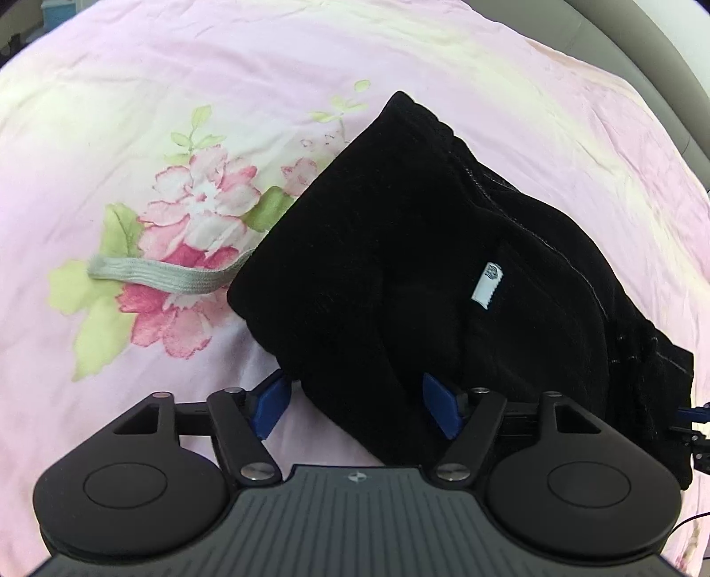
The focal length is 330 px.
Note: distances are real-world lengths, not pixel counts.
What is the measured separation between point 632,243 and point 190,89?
2.155 ft

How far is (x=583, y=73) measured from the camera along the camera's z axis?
640 mm

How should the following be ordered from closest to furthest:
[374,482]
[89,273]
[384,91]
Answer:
[374,482] → [89,273] → [384,91]

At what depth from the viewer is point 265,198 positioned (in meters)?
0.203

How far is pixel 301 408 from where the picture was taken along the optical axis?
16.0 cm

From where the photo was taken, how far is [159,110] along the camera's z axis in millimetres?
202

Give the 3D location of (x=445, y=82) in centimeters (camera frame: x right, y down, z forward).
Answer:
(12.1, -28.9, 36.9)

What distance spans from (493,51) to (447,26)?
10.8cm

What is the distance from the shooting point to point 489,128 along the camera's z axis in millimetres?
357

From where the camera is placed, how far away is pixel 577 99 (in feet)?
1.921

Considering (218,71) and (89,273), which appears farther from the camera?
(218,71)

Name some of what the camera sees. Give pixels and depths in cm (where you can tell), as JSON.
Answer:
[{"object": "small white label", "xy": [487, 282]}, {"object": "black pants", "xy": [400, 249]}, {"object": "grey drawstring", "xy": [160, 276], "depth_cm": 16.0}, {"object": "pink bedspread", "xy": [222, 58], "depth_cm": 24.9}]

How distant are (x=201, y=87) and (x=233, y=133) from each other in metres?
0.073

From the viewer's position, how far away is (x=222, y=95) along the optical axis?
0.755ft

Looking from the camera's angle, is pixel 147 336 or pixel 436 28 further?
pixel 436 28

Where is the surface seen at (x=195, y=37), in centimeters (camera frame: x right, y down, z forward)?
(-17.7, -28.5, 24.8)

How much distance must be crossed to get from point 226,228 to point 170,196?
0.047 metres

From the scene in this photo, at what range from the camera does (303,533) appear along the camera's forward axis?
0.149ft
